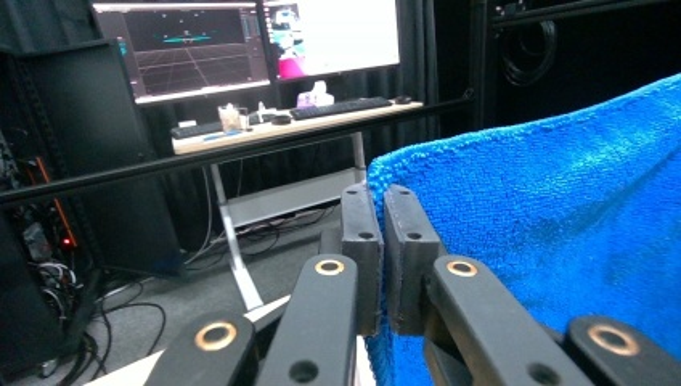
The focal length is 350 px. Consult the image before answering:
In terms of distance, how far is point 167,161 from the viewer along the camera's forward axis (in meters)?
0.972

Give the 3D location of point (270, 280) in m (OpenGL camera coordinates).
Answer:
(-0.339, -0.418, -1.675)

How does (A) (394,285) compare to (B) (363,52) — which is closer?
(A) (394,285)

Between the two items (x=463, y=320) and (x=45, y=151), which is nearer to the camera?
(x=463, y=320)

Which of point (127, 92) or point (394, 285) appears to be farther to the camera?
point (127, 92)

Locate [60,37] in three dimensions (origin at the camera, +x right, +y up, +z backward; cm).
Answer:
(-126.8, 70.2, -156.2)

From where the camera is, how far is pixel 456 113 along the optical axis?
151.9 centimetres

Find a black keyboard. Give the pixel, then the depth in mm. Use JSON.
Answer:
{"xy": [341, 105], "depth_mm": 1541}

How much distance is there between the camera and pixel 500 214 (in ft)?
0.545

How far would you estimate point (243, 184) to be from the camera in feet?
6.697

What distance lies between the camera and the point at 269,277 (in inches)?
67.13

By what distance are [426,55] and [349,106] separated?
1242mm

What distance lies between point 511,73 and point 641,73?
1.409 ft

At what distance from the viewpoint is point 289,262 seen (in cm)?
180.7

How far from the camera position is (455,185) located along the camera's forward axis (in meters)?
0.157

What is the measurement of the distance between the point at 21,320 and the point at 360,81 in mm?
1944

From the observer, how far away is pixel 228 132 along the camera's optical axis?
4.118 ft

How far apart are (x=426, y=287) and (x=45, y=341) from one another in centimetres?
162.0
